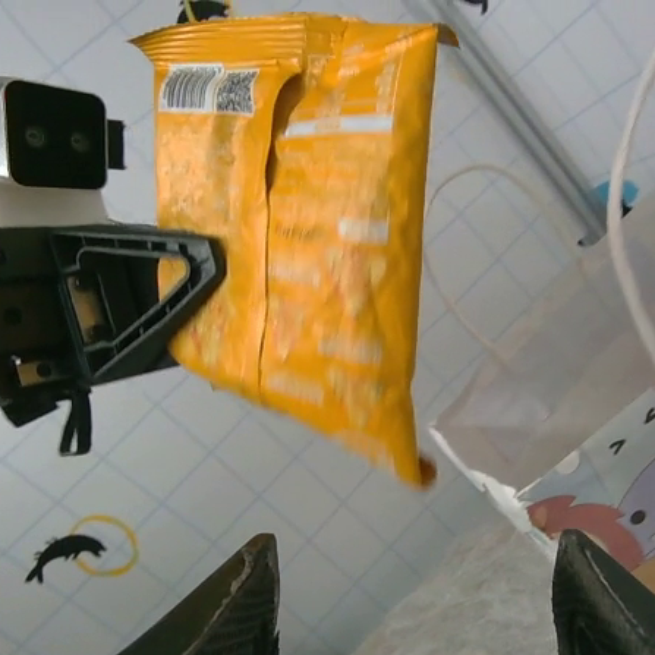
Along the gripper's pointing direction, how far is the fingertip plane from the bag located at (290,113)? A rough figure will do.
0.11 meters
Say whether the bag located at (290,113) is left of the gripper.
Yes
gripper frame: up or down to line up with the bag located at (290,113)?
Up
